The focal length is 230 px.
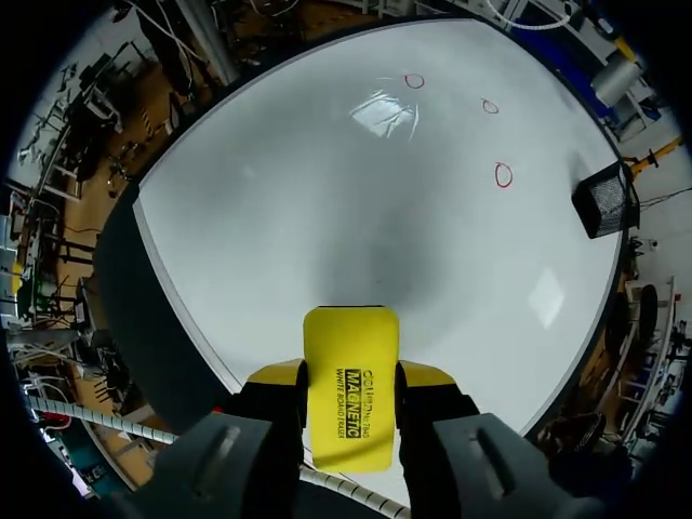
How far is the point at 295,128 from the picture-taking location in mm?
203

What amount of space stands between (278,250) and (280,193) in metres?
0.05

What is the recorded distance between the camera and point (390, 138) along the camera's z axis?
0.657ft

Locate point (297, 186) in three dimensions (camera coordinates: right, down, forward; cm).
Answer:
(-4.9, -7.1, 19.5)

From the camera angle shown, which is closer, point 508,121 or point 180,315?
point 180,315

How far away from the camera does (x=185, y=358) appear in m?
0.18

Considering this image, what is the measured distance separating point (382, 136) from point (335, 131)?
0.05 meters

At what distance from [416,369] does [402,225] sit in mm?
130

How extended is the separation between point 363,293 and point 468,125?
225 millimetres

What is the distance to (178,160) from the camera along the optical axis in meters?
0.20

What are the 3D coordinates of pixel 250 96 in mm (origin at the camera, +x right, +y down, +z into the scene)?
(-129, -214, 211)

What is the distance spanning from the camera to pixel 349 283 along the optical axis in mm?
186

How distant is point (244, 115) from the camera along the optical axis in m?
0.21

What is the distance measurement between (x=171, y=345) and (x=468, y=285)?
1.013 ft

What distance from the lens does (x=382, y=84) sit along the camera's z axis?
21.0 centimetres

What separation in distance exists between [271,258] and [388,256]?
9.9 cm

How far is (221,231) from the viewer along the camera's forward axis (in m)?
0.19

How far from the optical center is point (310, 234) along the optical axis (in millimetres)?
190

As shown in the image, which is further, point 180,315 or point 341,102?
point 341,102

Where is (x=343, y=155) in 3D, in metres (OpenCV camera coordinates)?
(-0.008, -0.104, 0.198)
